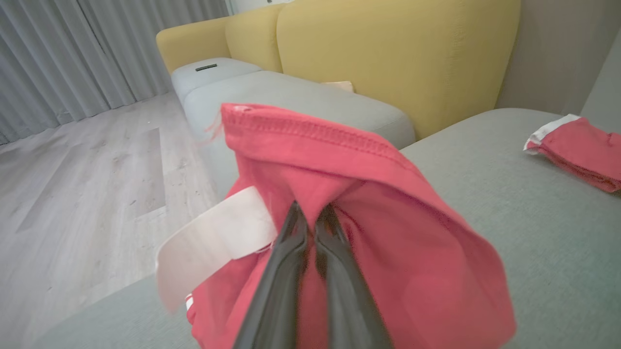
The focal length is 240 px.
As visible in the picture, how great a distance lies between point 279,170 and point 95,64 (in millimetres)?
3712

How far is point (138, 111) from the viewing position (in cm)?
248.7

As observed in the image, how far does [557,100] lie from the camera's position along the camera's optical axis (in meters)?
0.670

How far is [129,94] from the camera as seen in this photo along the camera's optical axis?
2.854 meters

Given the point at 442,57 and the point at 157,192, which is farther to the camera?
the point at 157,192

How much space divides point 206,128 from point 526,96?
3.532 ft

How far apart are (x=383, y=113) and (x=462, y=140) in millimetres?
282

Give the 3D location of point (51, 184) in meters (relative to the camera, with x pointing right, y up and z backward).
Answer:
(-1.643, 0.006, -1.421)

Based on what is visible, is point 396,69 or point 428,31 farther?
point 396,69

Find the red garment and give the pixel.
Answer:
[398,233]

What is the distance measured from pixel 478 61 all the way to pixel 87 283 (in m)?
1.416

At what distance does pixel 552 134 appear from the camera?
13.73 inches

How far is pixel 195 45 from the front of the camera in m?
2.255

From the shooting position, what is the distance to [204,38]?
2.247 meters

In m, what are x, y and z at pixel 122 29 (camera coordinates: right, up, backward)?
(-2.123, 1.762, -2.542)

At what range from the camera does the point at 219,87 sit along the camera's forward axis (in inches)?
45.34

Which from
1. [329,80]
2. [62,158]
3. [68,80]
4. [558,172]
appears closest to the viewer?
[558,172]

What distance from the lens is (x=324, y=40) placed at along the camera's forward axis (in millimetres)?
1016

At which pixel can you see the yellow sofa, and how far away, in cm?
(388,48), 74.2 cm
